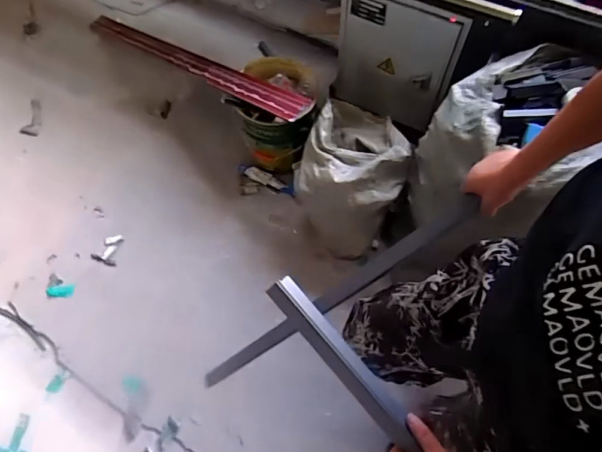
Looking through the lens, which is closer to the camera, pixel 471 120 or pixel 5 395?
pixel 471 120

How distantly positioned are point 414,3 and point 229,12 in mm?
1438

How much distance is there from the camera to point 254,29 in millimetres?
2173

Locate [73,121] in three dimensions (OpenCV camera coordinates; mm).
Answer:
(-1033, -475, 1926)

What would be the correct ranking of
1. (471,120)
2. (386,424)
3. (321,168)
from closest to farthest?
1. (386,424)
2. (471,120)
3. (321,168)

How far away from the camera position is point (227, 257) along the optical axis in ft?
5.419

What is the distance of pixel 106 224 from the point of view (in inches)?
65.95

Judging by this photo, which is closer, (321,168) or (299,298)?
(299,298)

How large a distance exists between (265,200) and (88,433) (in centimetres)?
101.0

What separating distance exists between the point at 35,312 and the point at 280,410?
938 mm

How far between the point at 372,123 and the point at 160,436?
119.8cm

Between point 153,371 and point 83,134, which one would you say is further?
point 83,134

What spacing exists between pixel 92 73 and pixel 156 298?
116.5cm

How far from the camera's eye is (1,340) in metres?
1.476

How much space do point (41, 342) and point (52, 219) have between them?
505mm

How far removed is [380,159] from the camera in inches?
50.01

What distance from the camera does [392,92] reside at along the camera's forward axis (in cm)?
152.6

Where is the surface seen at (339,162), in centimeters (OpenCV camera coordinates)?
(12.0, -19.4, 131.3)

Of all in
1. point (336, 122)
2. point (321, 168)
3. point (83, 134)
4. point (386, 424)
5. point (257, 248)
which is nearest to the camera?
point (386, 424)

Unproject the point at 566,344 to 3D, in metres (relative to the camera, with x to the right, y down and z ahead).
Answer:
(0.171, 0.076, 0.274)

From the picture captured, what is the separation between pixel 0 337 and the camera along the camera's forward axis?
4.870 ft

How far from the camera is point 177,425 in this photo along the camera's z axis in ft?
4.380

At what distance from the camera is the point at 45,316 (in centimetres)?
149.0
